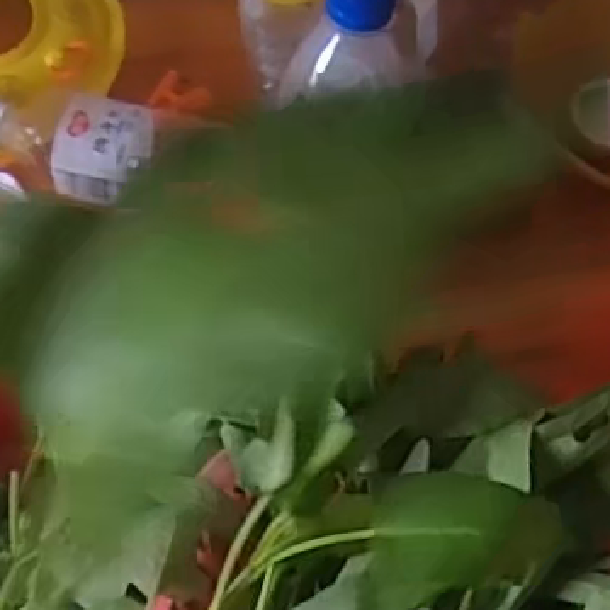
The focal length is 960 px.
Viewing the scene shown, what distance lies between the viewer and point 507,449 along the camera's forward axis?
0.471 m

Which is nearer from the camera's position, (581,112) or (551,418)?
(551,418)

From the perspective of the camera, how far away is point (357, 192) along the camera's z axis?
0.177 meters

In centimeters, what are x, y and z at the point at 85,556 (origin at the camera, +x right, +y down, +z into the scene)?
(-10.5, 12.0, 45.1)

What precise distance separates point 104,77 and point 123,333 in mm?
554

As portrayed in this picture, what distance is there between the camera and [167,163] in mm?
171

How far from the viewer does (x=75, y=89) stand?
654 millimetres

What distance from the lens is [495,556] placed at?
0.820 ft

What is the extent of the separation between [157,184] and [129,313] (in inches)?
0.99

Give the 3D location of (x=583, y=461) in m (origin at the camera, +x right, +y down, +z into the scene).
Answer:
(0.132, 0.074, 0.467)

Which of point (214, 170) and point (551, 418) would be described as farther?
point (551, 418)

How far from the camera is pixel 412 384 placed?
0.463 metres

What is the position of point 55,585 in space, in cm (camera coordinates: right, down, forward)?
(-12.0, 13.4, 45.0)

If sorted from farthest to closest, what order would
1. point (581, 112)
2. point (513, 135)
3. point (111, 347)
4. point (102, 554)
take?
1. point (581, 112)
2. point (513, 135)
3. point (102, 554)
4. point (111, 347)

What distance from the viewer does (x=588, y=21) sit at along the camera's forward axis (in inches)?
28.55

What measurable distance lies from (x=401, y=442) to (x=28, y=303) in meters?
0.323

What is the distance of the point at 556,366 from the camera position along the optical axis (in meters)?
0.626

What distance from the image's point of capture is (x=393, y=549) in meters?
0.245

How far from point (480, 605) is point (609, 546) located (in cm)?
7.9

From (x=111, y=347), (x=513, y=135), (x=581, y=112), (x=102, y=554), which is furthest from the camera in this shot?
(x=581, y=112)

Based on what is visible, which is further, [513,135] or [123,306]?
[513,135]

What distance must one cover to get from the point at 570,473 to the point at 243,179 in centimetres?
34.1

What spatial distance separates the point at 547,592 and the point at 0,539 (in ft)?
0.886
